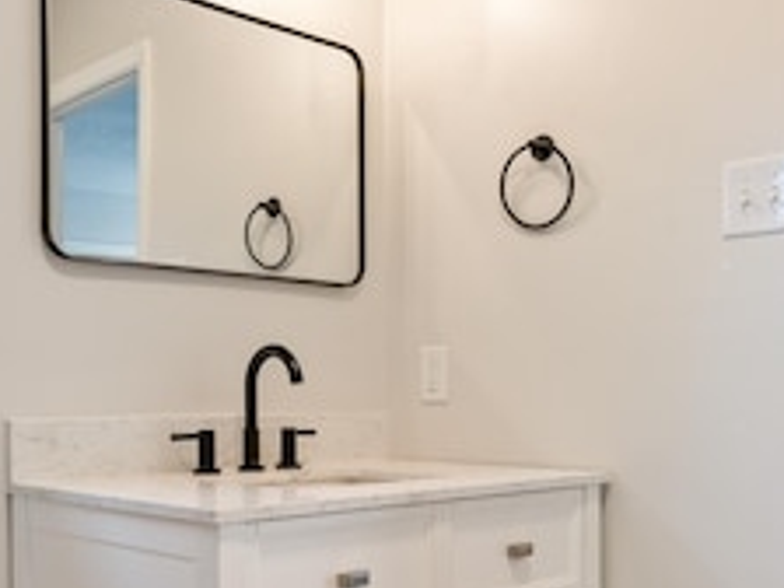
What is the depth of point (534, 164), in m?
1.923
